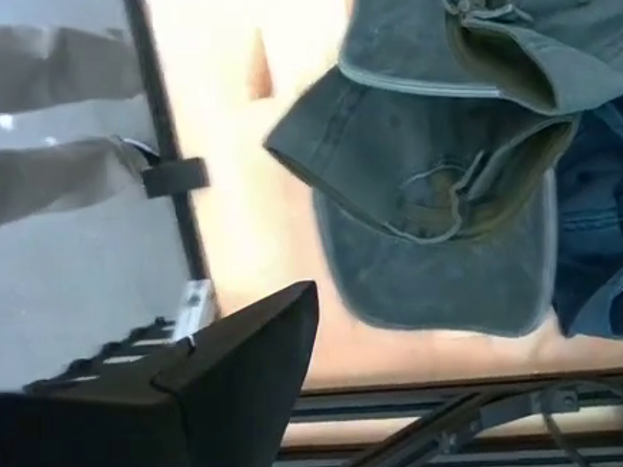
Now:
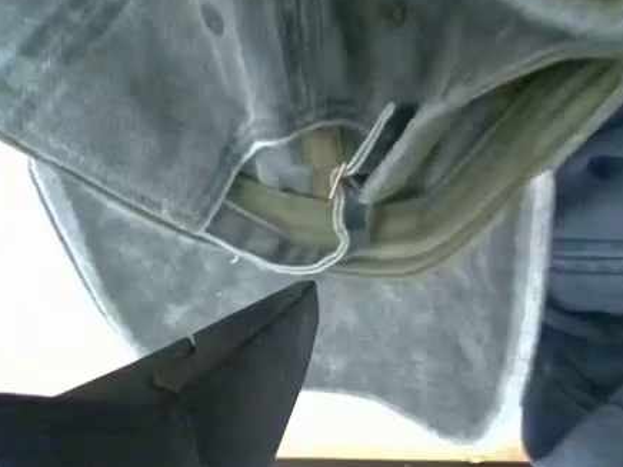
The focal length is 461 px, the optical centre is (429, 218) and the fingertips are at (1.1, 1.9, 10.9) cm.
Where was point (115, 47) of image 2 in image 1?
[348, 137]
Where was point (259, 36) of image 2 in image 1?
[419, 126]
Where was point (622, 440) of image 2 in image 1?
[601, 309]
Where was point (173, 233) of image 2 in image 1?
[368, 226]
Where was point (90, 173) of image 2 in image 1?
[343, 194]
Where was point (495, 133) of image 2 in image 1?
[529, 160]
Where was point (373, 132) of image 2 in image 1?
[472, 165]
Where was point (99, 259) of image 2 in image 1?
[335, 241]
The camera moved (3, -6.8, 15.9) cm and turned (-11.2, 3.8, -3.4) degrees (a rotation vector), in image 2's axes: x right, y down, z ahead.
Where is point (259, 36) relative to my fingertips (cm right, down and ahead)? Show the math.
Match in image 1: (419, 126)
Lens distortion: small
Corrected for the turn = (419, 126) rotated by (11.2, -3.8, 3.4) degrees = (395, 25)
Parallax in x = 395 - 259 = 136 px
Pixels from centre = 395 - 429 = -34 px
Depth = (focal length * move right - pixels from centre * move ahead) / parallax = (461 * 3 - (-34) * 15.9) / 136 = (1383 - (-540.6)) / 136 = 1923.6 / 136 = 14.1 cm
Right of the camera = (x - centre x) * depth / focal length = (259 - 429) * 14.1 / 461 = -5.2 cm
Down from the camera = (y - centre y) * depth / focal length = (36 - 218) * 14.1 / 461 = -5.6 cm
From the fingertips = (right, down, depth) - fingertips = (-5.2, -5.6, 14.1) - (1.1, 1.9, 10.9) = (-6.3, -7.5, 3.2) cm
Between the fingers? no
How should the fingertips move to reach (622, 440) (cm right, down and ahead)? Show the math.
Match in image 1: (601, 309)
Lens distortion: small
Corrected for the turn = (601, 309) rotated by (11.2, -3.8, 3.4) degrees = (561, 225)
Parallax in y = 225 - 440 = -215 px
Pixels from centre = 225 - 218 = 7 px
Depth = (focal length * move down - pixels from centre * move ahead) / parallax = (461 * (-6.8) - 7 * 15.9) / (-215) = (-3134.8 - 111.3) / (-215) = -3246.1 / (-215) = 15.1 cm
Right of the camera ≈ 6.4 cm
Down from the camera ≈ 7.4 cm
From the fingertips = (right, down, depth) - fingertips = (6.4, 7.4, 15.1) - (1.1, 1.9, 10.9) = (5.3, 5.5, 4.2) cm
Between the fingers? no
